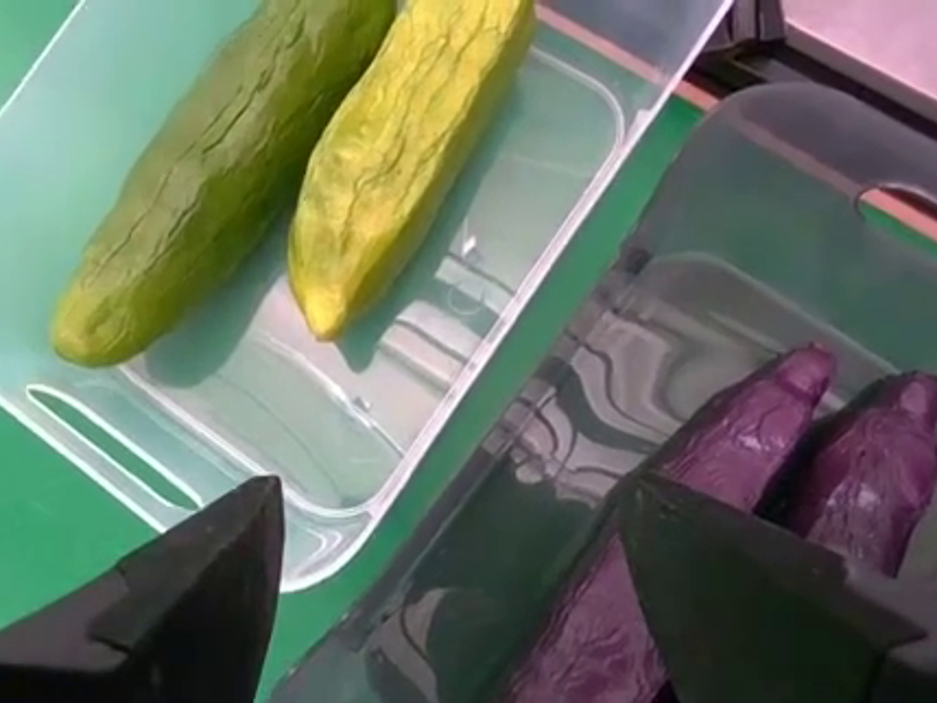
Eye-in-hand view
In its own camera frame, must the tool tip rise or drop to point straight at the cucumbers at <234, 175>?
Up
In its own camera frame, must the tool tip rise or drop to point straight at the dark bin at <922, 263>?
Up
find the forward offset of the dark bin at <922, 263> from the fingertips along the approach axis
[mm]
74 millimetres
Should the end effector go left or right so it's aligned with the dark bin at <922, 263>?
Right
